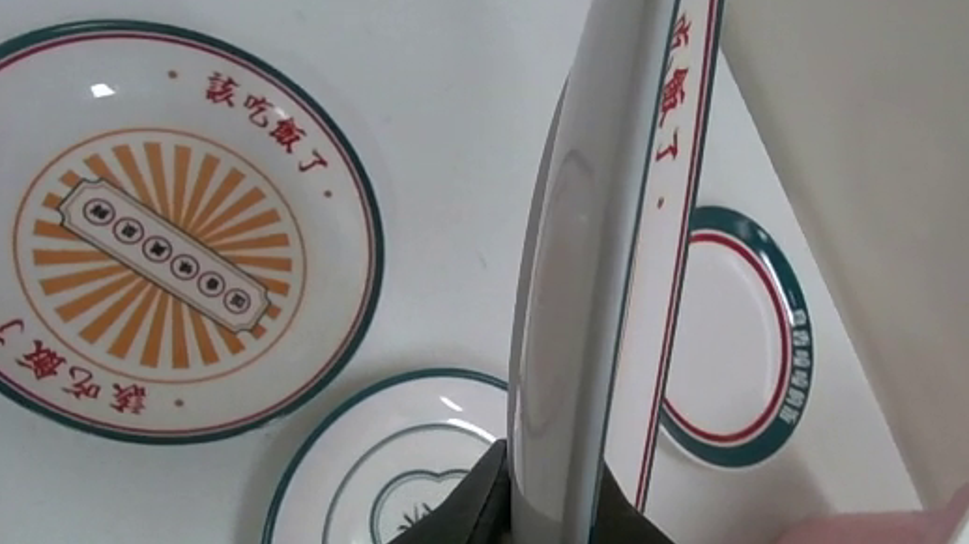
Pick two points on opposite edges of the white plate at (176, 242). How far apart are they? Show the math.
Actual size ~ 18.2 cm
Edges: (175, 28), (175, 440)
Apparent size = 440 - 28 = 412 px
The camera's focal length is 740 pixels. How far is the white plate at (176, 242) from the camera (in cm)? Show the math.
Distance from the camera = focal length * actual size / apparent size = 740 * 18.2 / 412 = 32.7 cm
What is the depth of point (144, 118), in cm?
31.6
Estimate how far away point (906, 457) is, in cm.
63.4
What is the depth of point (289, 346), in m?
0.342
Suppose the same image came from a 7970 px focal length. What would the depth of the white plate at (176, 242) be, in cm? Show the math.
Distance from the camera = focal length * actual size / apparent size = 7970 * 18.2 / 412 = 352.1 cm
